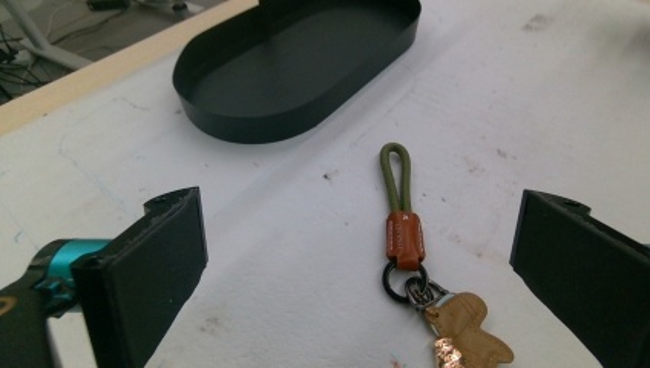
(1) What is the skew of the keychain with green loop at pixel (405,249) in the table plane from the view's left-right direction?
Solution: 88 degrees
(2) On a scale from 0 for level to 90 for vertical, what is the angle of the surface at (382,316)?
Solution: 0 degrees
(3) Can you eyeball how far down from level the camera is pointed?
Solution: 53 degrees
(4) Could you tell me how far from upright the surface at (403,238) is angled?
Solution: 83 degrees
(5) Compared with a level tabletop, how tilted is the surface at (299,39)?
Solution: 1 degree
